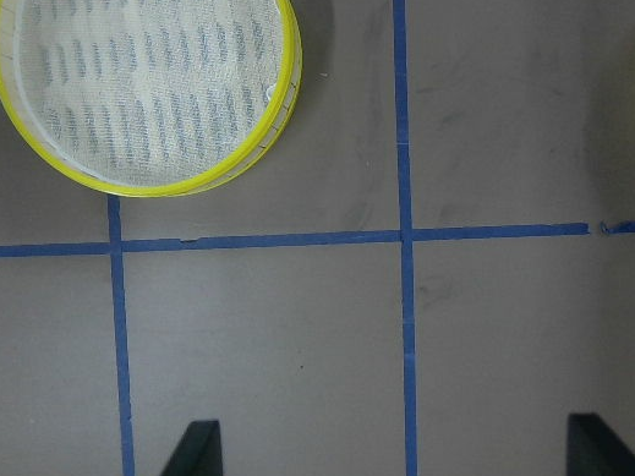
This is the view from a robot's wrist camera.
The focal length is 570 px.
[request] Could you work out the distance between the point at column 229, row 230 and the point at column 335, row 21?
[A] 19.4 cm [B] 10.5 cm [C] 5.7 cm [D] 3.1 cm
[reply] A
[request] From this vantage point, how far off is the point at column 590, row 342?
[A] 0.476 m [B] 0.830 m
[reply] A
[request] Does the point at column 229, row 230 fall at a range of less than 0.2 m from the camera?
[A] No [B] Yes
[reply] A
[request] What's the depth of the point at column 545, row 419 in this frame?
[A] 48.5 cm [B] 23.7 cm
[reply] A
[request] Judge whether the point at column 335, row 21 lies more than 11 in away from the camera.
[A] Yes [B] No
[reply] A
